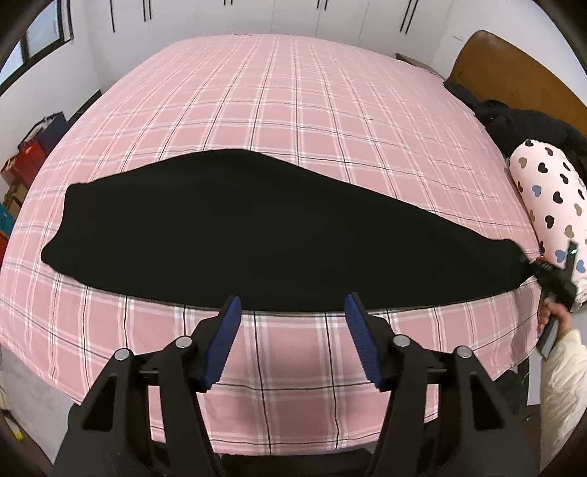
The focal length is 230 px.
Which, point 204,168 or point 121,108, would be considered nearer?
point 204,168

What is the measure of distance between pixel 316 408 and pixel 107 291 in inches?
11.96

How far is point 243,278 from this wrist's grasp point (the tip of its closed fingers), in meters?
0.141

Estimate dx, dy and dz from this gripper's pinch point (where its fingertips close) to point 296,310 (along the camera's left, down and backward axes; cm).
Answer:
(-0.6, 4.4, -11.9)

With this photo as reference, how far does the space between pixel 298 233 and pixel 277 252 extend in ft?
0.133

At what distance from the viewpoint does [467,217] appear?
0.379 m

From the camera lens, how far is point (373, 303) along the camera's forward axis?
26.3 cm

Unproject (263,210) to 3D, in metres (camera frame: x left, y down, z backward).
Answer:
(0.038, -0.043, -0.305)

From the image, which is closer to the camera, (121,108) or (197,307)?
(197,307)

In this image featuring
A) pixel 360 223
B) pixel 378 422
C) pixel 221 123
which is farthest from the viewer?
pixel 221 123

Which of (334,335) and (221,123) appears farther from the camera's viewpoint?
(221,123)

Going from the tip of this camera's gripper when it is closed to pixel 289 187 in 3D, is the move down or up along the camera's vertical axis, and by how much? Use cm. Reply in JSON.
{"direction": "up", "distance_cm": 11.5}

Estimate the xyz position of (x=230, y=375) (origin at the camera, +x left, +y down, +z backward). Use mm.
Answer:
(67, 146, -210)

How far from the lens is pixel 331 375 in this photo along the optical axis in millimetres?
222

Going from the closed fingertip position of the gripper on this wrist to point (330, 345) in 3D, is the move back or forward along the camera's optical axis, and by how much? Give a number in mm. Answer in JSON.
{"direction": "forward", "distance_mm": 109}

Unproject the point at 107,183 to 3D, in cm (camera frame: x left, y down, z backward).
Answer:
(33.3, -10.6, -29.7)

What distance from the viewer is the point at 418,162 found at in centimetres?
43.0

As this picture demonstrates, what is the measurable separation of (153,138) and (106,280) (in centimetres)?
30.9

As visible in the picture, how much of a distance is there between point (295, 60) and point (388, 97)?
1.214ft

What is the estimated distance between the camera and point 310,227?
0.301 m

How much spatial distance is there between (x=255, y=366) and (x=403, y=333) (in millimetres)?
192

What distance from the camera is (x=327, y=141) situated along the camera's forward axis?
0.408 metres

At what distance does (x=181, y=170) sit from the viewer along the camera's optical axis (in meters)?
0.323

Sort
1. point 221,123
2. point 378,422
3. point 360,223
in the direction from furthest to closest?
point 221,123
point 360,223
point 378,422

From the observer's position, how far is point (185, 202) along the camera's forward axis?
0.297 meters

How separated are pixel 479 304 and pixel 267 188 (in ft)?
1.371

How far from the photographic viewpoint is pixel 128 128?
1.270 feet
